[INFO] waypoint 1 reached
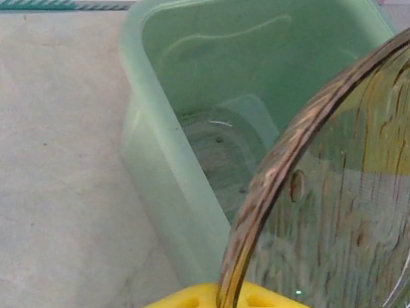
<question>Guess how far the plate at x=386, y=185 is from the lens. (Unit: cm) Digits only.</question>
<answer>14.4</answer>
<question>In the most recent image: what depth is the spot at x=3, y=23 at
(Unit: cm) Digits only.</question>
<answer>43.7</answer>
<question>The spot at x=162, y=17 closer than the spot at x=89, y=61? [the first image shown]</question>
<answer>Yes</answer>
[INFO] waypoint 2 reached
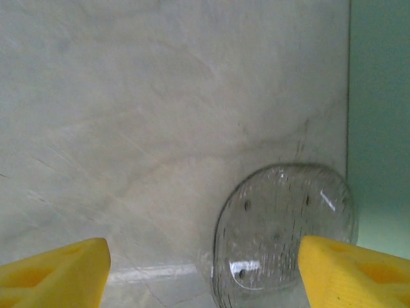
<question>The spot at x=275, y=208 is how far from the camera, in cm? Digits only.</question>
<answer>22.7</answer>
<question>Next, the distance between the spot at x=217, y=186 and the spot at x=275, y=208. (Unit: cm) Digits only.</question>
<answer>6.2</answer>
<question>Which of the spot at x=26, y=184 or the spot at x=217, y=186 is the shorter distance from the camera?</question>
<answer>spot at x=26, y=184</answer>
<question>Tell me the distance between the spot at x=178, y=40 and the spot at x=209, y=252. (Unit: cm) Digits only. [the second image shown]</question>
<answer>16.7</answer>
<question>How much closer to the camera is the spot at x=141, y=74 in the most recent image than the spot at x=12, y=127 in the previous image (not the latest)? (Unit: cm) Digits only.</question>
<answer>22.6</answer>
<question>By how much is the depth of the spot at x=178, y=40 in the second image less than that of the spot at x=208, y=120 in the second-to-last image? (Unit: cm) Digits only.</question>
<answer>29.8</answer>
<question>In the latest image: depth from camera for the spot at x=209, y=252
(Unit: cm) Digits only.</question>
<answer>21.0</answer>
